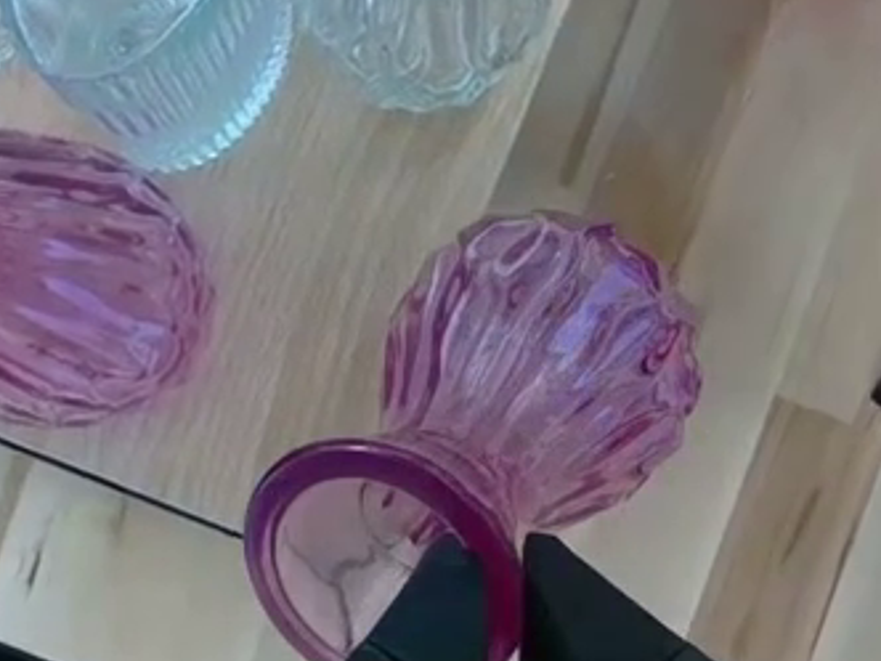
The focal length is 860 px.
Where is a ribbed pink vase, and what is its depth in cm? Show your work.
Location: (540, 351)
Edge pixels: (314, 660), (635, 250)
Span in the image = sqrt((635 - 314)^2 + (660 - 250)^2) = 521 px
Real span: about 8.8 cm
Depth = focal length * real span / span in the image = 860 * 8.8 / 521 = 14.5 cm
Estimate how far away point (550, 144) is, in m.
0.282
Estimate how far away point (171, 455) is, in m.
0.234
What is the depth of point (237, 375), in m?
0.235
